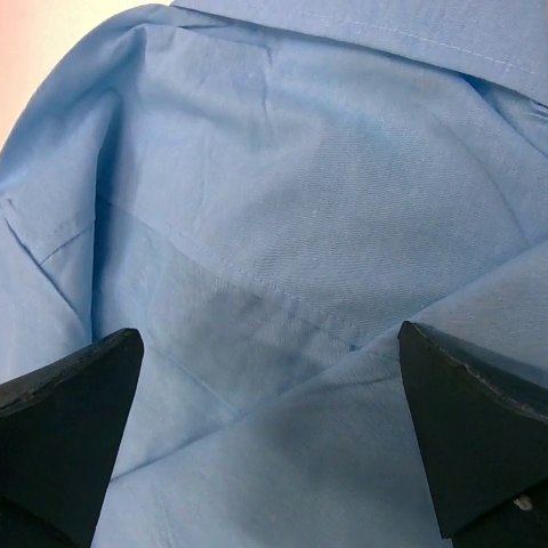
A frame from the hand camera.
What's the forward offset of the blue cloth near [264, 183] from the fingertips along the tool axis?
That'd be 61 mm.
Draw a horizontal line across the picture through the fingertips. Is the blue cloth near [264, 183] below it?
No.
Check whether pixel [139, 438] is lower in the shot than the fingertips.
Yes.
